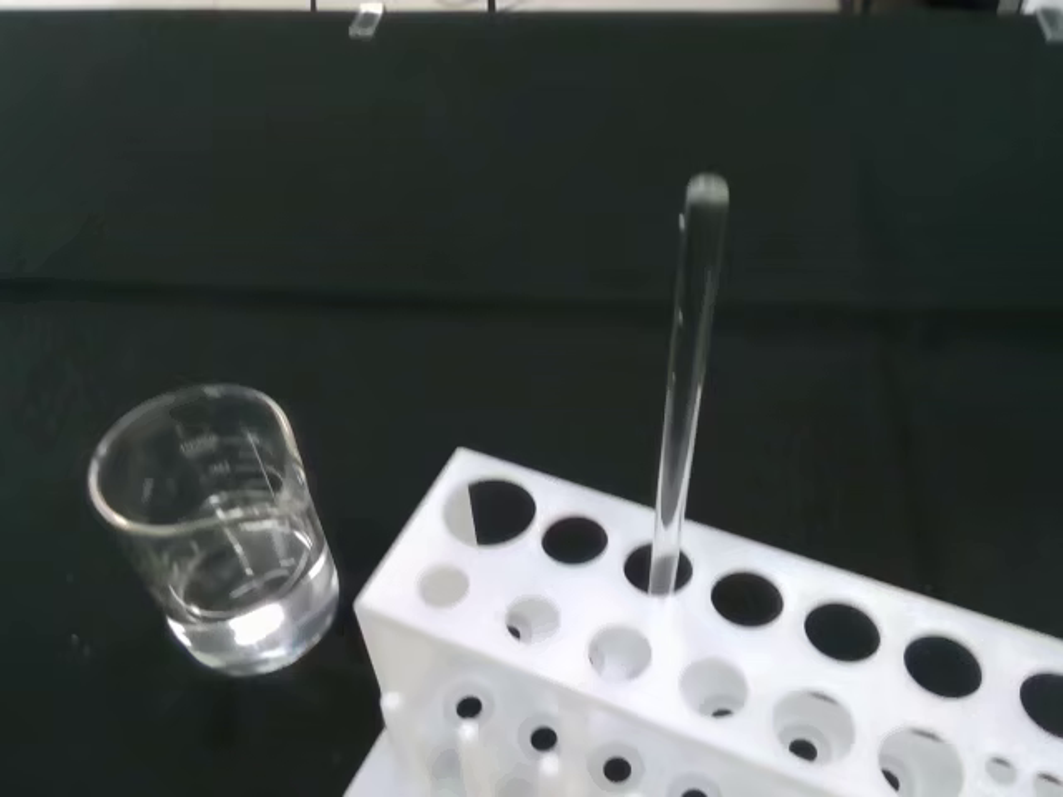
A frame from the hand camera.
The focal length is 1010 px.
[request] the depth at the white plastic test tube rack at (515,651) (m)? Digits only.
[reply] 0.299
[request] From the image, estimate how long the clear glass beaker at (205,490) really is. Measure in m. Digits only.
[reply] 0.113
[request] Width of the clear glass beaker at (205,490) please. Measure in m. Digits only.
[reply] 0.069
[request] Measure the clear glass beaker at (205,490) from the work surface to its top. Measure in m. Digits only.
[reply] 0.096
